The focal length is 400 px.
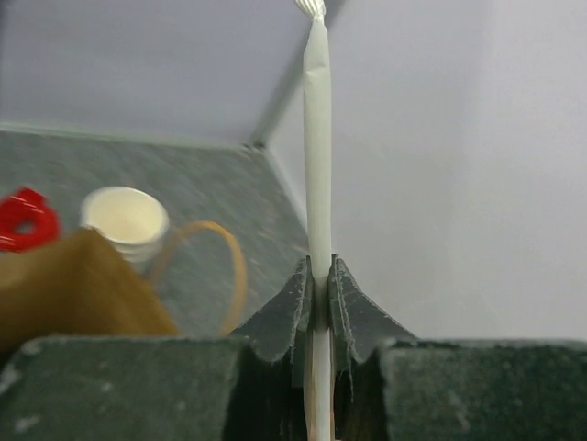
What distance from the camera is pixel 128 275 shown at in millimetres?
316

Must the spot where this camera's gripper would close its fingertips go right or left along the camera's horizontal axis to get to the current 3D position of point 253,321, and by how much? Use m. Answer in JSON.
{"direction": "left", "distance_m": 0.020}

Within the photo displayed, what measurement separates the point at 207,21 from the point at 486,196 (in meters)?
0.583

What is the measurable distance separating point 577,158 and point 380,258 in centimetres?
35.7

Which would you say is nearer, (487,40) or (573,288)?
(573,288)

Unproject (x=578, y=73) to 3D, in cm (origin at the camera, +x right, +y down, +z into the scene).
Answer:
(36.5, -18.9, 47.5)

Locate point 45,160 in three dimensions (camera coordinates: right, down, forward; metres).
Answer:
(-0.404, -0.098, 0.681)

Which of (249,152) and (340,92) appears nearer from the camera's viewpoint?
(340,92)

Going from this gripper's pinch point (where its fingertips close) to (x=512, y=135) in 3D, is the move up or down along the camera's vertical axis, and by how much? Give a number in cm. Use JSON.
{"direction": "up", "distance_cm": 13.9}

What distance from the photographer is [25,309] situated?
322mm

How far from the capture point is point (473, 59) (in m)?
0.585

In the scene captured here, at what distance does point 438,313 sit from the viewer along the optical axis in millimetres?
635

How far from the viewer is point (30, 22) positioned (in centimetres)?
64.6

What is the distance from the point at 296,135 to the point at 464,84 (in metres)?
0.418

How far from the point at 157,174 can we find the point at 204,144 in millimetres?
160

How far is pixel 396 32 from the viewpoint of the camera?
0.697m

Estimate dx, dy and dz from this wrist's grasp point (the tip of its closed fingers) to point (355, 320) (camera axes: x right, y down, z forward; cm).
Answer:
(0.3, 0.5, -6.2)

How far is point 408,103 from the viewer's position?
0.680 meters

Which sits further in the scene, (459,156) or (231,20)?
(231,20)

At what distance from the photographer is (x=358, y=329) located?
0.265 feet

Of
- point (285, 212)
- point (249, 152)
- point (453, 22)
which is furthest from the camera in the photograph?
point (249, 152)

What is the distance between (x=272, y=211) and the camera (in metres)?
0.853

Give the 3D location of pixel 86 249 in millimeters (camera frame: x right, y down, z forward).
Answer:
(-163, 23, 328)

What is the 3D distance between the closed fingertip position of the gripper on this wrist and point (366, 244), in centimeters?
62.3

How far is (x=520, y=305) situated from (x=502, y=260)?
0.067 m

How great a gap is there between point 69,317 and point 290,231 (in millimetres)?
506

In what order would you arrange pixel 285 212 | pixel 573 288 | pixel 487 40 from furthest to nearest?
pixel 285 212 → pixel 487 40 → pixel 573 288
